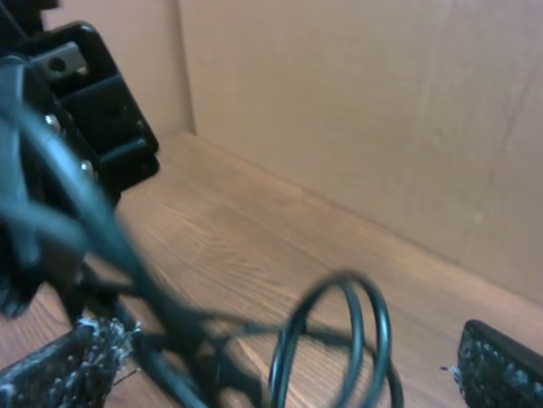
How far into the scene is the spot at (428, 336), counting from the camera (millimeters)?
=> 548
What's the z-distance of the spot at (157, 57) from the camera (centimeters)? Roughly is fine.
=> 104
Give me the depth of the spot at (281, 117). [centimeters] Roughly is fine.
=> 85
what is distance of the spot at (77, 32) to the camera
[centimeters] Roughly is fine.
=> 15
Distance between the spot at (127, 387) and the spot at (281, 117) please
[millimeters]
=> 607
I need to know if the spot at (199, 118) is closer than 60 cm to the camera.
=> Nope
